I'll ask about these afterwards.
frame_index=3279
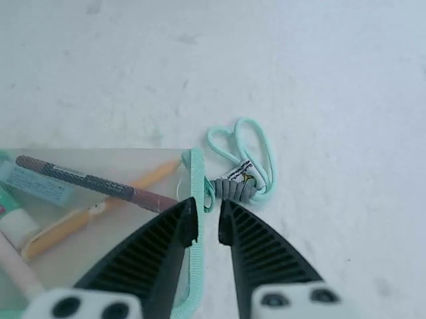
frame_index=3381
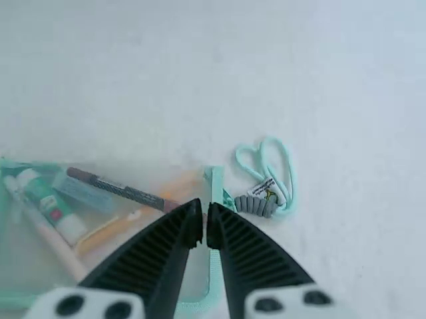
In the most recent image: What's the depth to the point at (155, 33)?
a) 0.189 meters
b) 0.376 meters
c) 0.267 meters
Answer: b
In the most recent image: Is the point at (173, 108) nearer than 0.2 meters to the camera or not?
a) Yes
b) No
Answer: b
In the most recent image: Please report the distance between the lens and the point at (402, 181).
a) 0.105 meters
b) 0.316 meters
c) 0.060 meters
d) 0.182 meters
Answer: b
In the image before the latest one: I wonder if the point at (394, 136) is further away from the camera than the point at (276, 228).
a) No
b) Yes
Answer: b
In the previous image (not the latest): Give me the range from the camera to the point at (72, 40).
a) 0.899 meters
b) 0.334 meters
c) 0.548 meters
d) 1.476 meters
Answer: b
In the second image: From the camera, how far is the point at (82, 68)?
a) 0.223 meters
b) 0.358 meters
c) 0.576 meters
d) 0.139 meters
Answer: b
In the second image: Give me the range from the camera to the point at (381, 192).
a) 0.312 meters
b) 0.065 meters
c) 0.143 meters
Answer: a
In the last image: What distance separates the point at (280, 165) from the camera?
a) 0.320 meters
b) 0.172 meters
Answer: a
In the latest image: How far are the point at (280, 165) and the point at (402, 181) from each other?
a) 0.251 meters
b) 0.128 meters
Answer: b
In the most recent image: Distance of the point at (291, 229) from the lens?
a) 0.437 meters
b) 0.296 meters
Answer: b
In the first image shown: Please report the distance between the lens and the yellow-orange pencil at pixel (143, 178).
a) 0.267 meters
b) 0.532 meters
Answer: a
